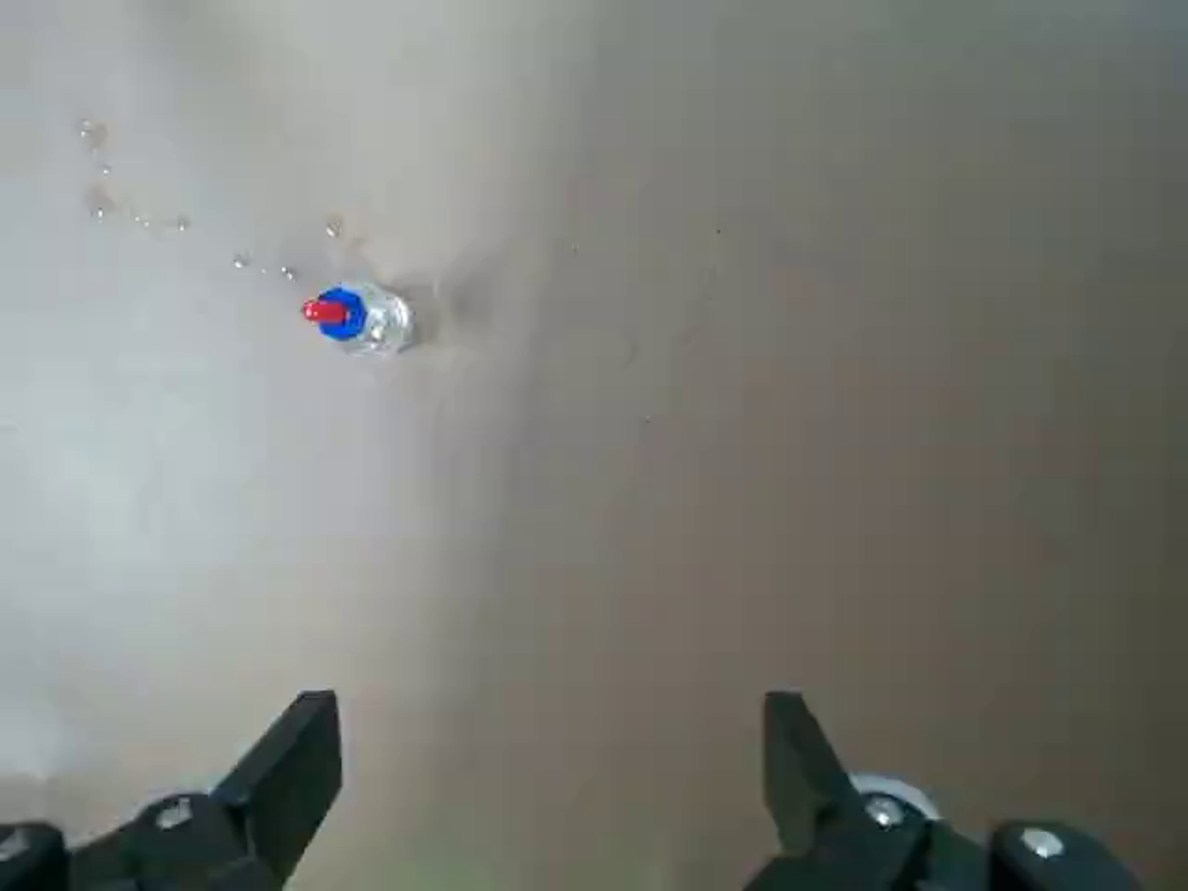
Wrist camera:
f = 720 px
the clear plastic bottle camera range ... 49.9 cm.
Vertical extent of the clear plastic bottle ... 11.7 cm.
